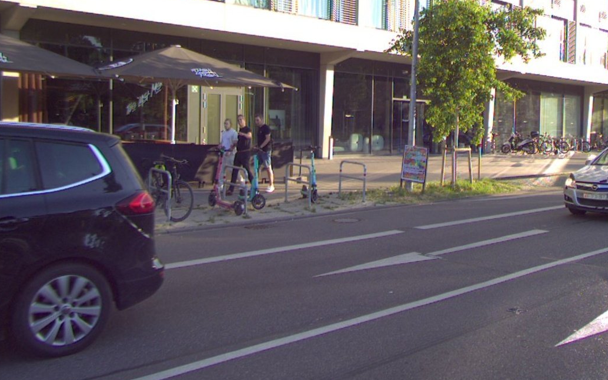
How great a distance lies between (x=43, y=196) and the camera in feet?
13.9

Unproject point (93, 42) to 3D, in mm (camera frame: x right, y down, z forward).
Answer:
(-6439, -4410, 18319)

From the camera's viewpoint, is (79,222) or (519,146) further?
(519,146)

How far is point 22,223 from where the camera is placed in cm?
412

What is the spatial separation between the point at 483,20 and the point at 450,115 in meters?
2.50

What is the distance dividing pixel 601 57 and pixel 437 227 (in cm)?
3013

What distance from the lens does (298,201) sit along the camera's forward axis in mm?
12784

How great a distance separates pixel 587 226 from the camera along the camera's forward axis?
9.50 meters

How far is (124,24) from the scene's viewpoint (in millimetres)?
18212

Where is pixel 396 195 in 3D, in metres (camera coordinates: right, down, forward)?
(2.25, 0.11, 14.10)

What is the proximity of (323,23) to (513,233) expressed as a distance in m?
13.6

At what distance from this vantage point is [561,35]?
1260 inches

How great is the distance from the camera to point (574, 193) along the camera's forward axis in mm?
11129

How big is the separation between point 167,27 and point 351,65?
8.72 m

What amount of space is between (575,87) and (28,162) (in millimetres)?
38508

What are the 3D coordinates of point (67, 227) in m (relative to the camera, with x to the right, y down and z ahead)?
(-1.63, 0.24, 4.27)

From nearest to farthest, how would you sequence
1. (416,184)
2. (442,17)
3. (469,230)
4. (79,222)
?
1. (79,222)
2. (469,230)
3. (442,17)
4. (416,184)

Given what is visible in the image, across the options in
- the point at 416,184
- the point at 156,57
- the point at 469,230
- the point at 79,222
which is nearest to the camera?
the point at 79,222

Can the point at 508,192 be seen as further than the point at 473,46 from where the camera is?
Yes

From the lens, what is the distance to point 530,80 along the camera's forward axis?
33.3m

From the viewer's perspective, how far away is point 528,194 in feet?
48.8

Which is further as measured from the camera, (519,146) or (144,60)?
(519,146)

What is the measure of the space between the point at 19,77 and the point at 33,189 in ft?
54.9
